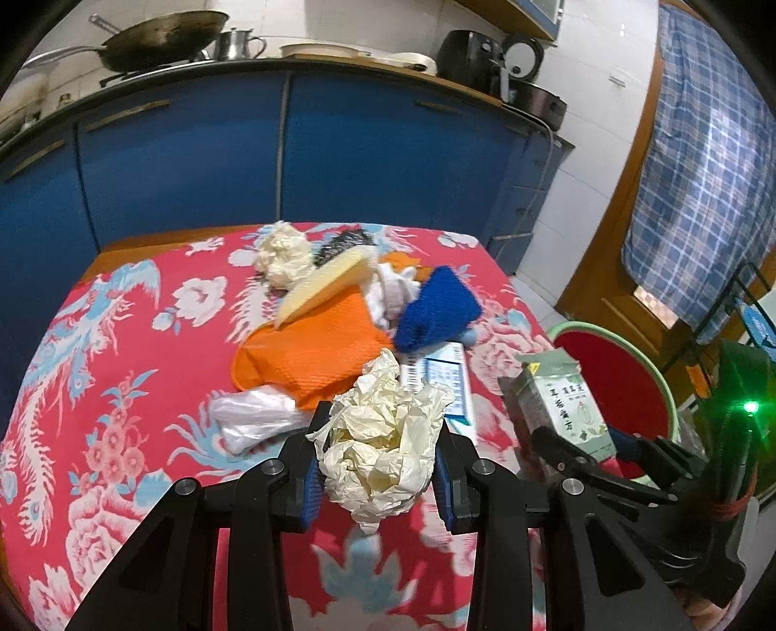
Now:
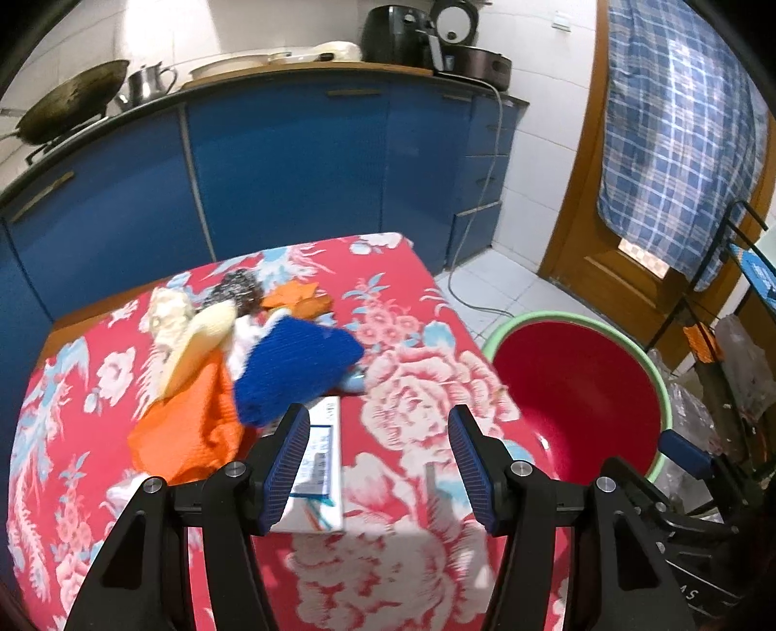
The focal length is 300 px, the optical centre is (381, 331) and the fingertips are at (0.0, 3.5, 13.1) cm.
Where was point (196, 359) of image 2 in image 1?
[336, 290]
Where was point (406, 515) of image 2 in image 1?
[510, 446]
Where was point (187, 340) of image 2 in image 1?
[343, 267]
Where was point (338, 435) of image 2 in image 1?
[466, 371]
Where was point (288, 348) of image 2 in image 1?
[453, 289]
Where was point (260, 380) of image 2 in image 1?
[431, 306]
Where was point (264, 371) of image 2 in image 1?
[435, 300]
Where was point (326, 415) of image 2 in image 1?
[454, 355]
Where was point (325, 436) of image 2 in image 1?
[455, 370]
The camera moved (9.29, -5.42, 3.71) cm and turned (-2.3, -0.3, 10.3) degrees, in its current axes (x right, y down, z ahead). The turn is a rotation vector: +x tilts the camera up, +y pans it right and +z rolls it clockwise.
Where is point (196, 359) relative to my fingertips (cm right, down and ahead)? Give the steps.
Same point in image 1: (336, 290)
Lens distortion: too large to triangulate
Depth ~ 17.4 cm
Right of the camera ~ -12.5 cm
Down from the camera ~ 1.9 cm
Offset = (right, down, depth) - fingertips = (-12.5, 1.9, 17.4) - (0.0, 3.5, 13.1) = (-12.5, -1.6, 4.3) cm
Is that point where the fingertips would close? no
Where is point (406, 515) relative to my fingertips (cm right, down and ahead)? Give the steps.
Same point in image 1: (510, 446)
Lens distortion: too large to triangulate
Depth ~ 15.8 cm
Right of the camera ~ 1.5 cm
Down from the camera ~ 11.2 cm
Offset = (right, down, depth) - fingertips = (1.5, 11.2, 15.8) - (0.0, 3.5, 13.1) = (1.5, 7.7, 2.7) cm
Is that point where the fingertips would close? no
